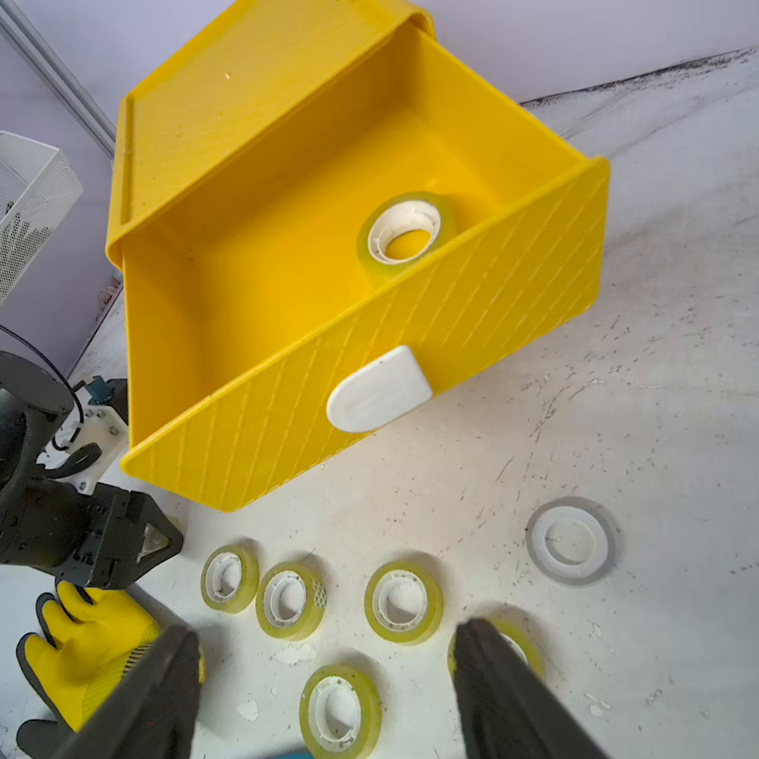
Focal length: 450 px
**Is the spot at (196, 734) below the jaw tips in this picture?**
Yes.

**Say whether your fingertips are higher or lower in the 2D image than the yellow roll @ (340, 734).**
Higher.

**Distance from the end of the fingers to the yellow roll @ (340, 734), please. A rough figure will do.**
Approximately 24 cm.

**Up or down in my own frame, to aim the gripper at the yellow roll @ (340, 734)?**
Down.

